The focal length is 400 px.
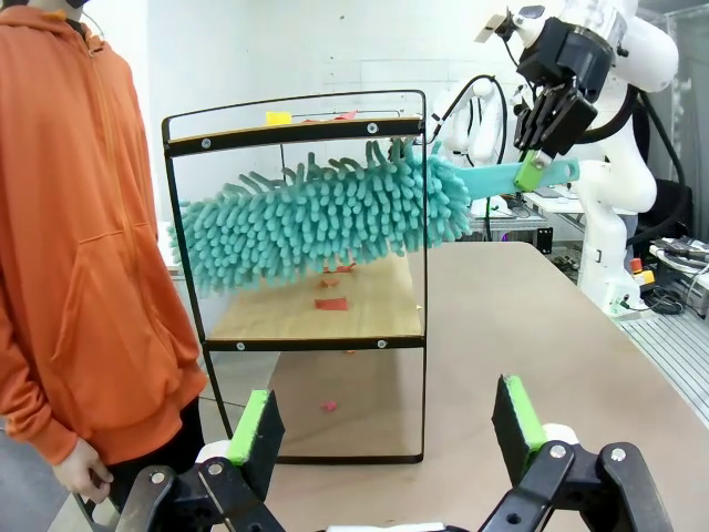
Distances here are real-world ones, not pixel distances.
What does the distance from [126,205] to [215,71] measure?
8.042 feet

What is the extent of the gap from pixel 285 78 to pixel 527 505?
12.300 ft

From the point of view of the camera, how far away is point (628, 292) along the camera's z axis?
912 millimetres

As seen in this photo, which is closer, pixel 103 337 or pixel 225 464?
pixel 225 464

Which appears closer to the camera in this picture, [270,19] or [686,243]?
[686,243]

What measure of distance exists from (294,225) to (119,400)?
1.070 feet

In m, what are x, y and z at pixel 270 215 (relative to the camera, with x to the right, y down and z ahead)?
(-0.075, -0.058, 0.318)

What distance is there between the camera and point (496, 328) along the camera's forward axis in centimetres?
65.2

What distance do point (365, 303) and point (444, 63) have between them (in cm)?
344.7

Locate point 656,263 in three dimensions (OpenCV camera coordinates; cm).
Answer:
(97.8, -7.6, 108.4)

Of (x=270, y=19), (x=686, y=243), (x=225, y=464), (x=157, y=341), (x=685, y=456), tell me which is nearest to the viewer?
(x=225, y=464)

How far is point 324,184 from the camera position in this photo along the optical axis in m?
0.31

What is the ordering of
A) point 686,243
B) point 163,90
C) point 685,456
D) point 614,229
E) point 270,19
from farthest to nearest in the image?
point 270,19 > point 163,90 > point 686,243 > point 614,229 > point 685,456

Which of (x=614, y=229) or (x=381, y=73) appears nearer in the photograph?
(x=614, y=229)

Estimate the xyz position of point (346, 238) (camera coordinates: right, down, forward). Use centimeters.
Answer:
(-1.4, -3.9, 32.8)

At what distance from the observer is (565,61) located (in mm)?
291

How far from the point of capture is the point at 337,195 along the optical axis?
313 millimetres

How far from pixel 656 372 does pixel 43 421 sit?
2.659 feet

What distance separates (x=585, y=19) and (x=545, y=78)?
3.18 inches

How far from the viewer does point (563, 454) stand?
0.299 ft

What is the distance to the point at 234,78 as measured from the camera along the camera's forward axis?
108.50 inches

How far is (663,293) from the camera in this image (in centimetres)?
99.2

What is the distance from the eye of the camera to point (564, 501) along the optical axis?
90 millimetres
